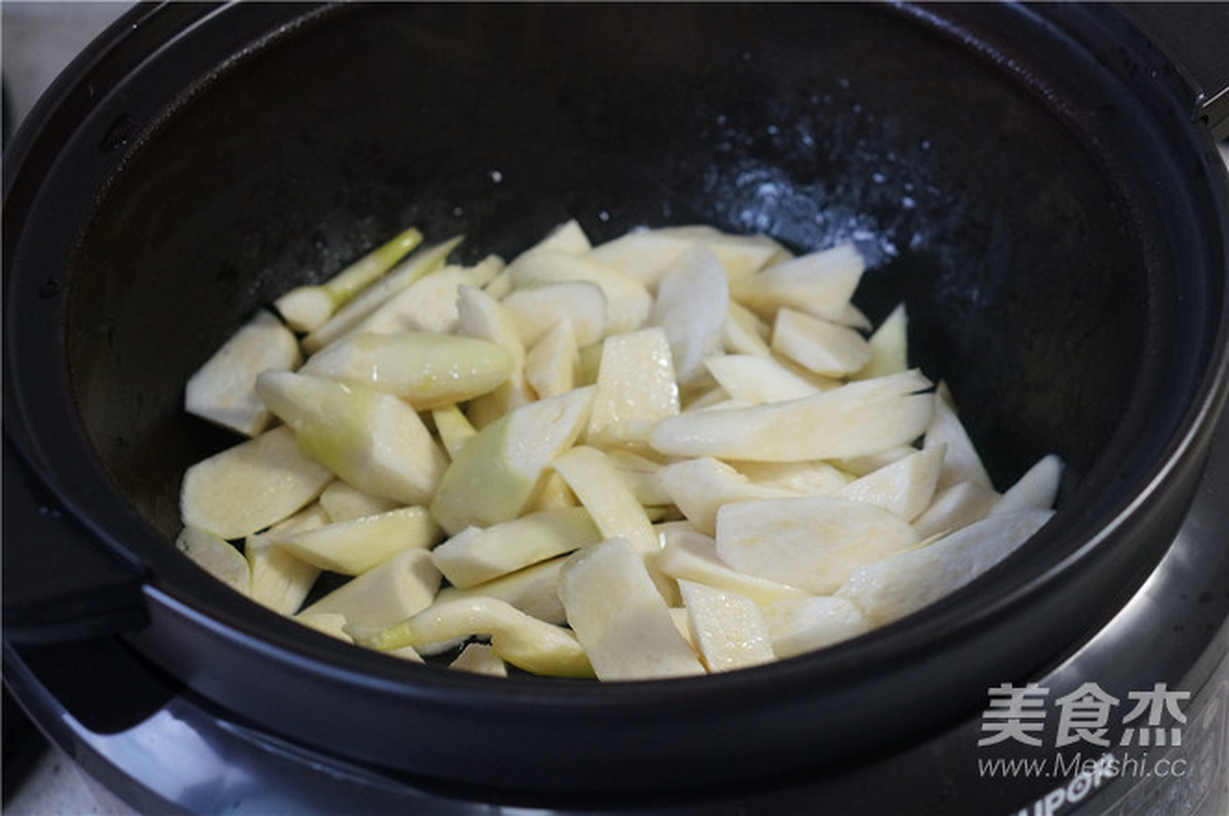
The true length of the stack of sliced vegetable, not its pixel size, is 8 inches.
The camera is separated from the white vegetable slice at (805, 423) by 21 inches.
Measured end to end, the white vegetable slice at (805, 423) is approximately 3 inches.
